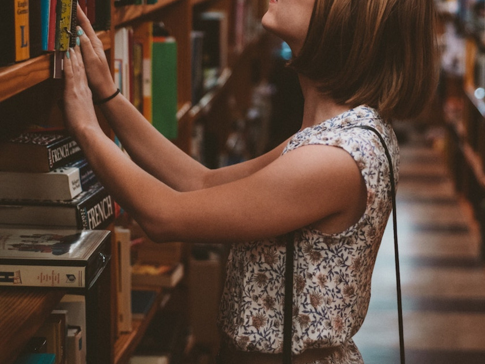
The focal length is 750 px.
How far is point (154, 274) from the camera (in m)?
2.16
